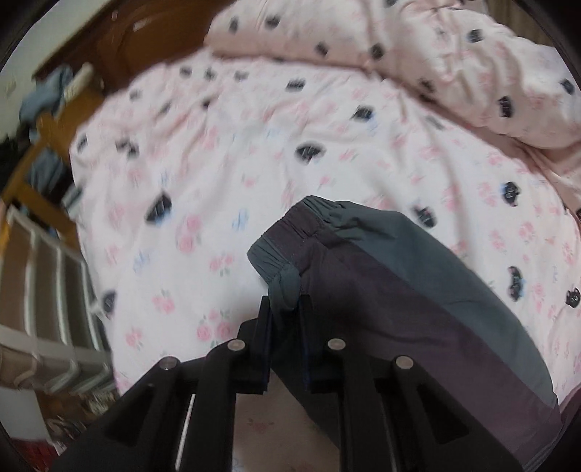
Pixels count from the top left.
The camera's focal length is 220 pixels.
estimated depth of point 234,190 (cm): 19.4
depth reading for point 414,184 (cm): 17.6
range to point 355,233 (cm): 15.7
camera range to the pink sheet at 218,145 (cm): 22.0
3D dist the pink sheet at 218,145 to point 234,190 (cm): 7.0
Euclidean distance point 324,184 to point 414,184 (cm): 8.6
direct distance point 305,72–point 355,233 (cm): 31.5
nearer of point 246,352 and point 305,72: point 246,352
